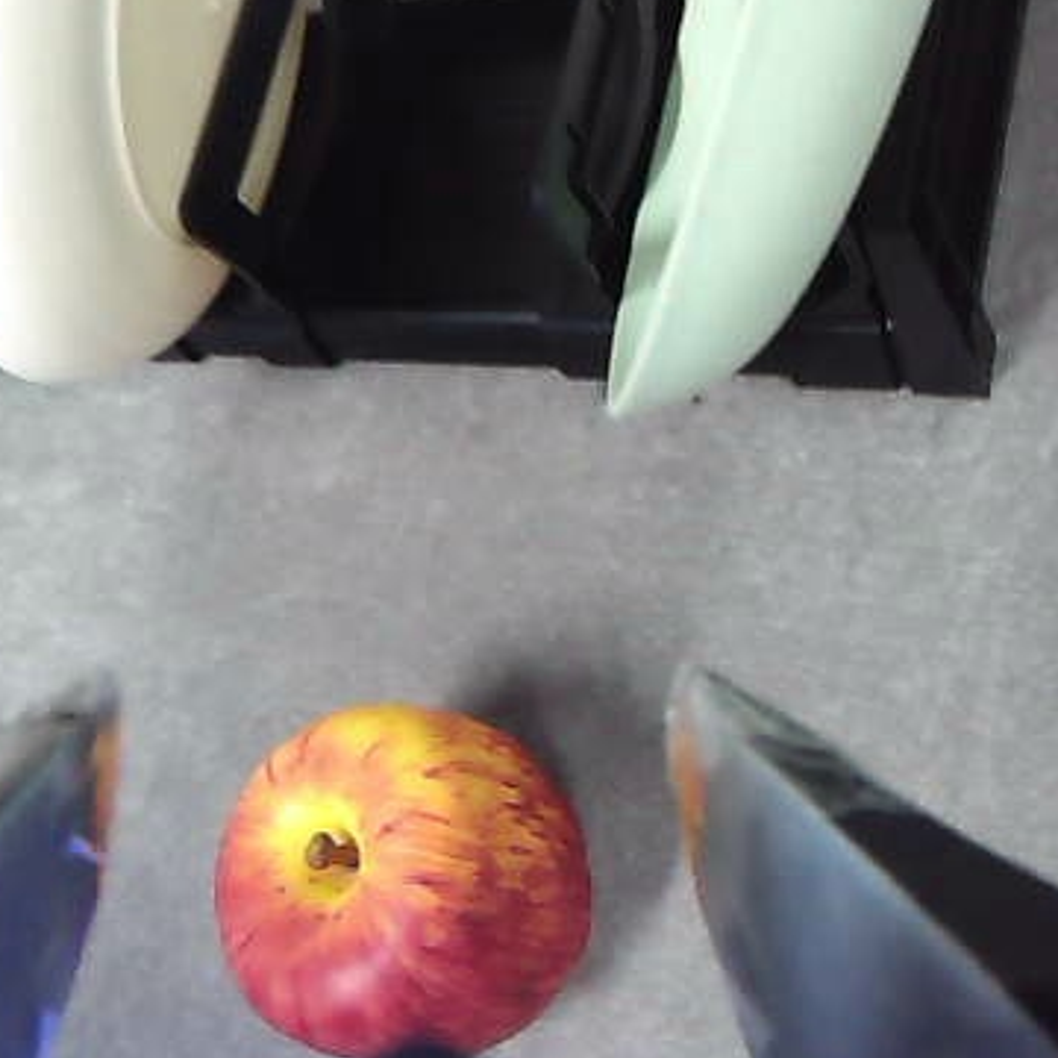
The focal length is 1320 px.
Input: Do you know how wide the apple located at (395, 880) is?
(a) 16.9 centimetres
(b) 7.7 centimetres
Output: b
